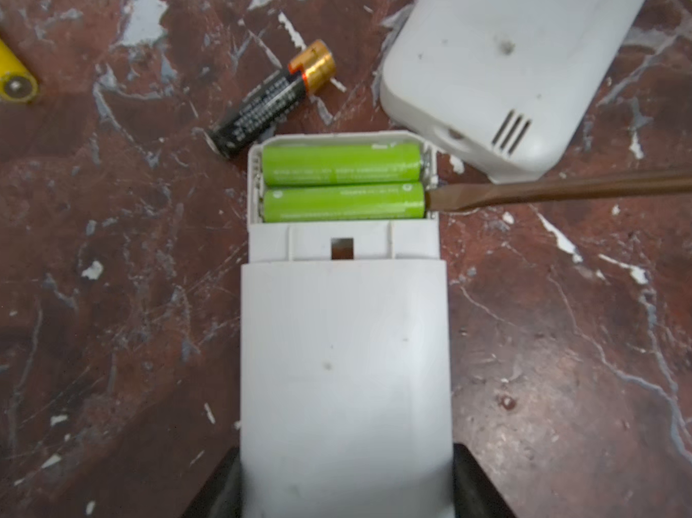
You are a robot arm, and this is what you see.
If the camera pans right, will the yellow battery seen at <10, 79> drift toward the middle of the frame? Answer: no
Sliding the yellow battery seen at <10, 79> straight sideways in the image until it meets the black-and-copper battery seen at <310, 68>, which direction would it travel: right or left? Answer: right
